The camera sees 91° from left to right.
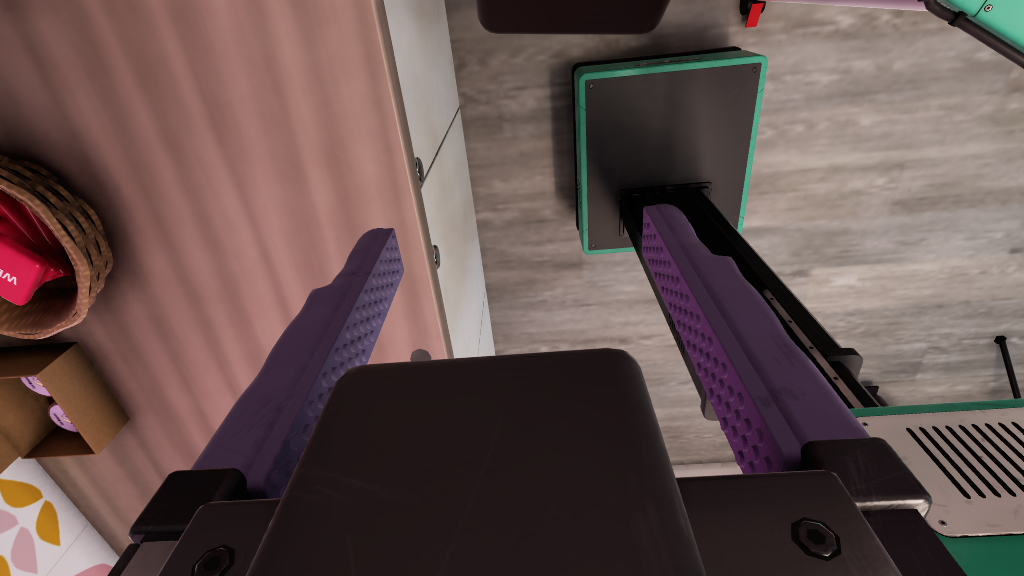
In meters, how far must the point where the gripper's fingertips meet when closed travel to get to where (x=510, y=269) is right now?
1.418

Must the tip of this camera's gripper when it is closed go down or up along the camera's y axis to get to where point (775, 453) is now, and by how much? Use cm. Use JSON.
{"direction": "down", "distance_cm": 4.2}

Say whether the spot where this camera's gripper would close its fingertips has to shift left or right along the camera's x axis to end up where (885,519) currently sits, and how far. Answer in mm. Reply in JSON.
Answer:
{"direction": "right", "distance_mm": 46}

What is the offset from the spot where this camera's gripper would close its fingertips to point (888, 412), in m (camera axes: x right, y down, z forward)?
(0.250, 0.100, 0.168)

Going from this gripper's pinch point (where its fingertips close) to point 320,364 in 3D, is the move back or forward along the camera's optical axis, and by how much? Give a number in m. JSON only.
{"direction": "back", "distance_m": 0.062}

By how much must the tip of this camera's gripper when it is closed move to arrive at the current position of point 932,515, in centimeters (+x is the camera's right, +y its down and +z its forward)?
(22.5, 13.9, 10.4)

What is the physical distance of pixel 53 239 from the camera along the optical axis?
51.7cm

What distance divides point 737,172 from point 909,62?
0.572m

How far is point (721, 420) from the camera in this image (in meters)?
0.100

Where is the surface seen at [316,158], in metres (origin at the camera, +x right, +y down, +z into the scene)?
(-0.189, -0.125, 0.485)

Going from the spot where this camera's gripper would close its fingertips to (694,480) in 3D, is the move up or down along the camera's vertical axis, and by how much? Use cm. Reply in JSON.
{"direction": "down", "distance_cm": 4.0}

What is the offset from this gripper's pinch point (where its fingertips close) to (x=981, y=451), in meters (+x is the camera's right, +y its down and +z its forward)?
(0.281, 0.115, 0.135)

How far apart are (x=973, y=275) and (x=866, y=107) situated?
0.724 metres

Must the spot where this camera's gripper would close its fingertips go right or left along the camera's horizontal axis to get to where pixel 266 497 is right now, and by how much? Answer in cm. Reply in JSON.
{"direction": "left", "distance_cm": 4.3}

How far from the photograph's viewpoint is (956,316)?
1659mm

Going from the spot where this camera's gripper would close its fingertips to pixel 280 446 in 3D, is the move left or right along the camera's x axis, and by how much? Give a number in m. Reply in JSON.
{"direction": "left", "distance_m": 0.043}

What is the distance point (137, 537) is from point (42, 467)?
0.925m

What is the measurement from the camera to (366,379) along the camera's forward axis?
50 millimetres

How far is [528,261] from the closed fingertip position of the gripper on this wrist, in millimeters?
1404

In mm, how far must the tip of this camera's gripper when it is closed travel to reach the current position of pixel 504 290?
1458
